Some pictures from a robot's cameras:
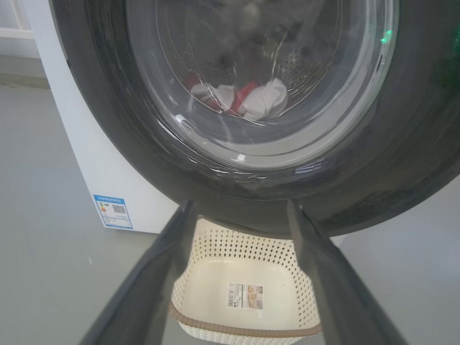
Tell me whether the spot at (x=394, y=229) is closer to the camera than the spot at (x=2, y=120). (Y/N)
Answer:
Y
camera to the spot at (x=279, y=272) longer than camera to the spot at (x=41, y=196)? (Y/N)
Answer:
N
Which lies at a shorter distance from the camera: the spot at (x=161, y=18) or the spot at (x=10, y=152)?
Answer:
spot at (x=161, y=18)
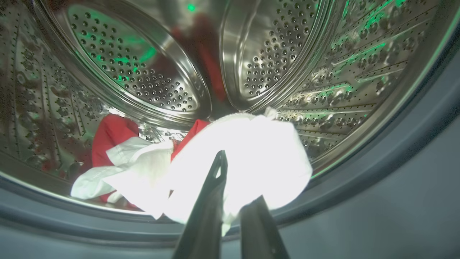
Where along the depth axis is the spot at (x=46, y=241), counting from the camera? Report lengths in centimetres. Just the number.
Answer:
12.6
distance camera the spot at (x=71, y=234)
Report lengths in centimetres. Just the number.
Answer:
13.8
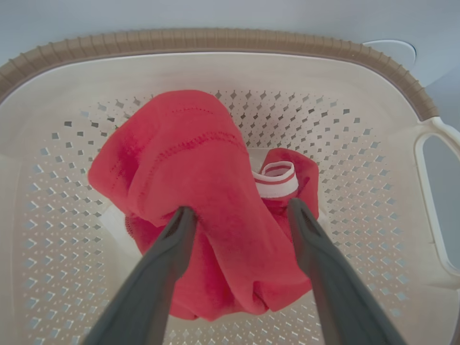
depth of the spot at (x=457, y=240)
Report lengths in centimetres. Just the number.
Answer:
34.3
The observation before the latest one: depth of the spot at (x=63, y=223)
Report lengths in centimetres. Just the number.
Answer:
13.9
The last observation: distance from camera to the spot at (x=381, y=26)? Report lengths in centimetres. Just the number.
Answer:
18.2
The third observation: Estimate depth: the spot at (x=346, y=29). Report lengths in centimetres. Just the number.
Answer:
18.3
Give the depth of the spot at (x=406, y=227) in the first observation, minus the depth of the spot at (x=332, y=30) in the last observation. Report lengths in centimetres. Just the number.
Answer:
53.9
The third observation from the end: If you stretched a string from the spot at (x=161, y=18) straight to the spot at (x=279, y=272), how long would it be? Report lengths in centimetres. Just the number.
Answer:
55.5
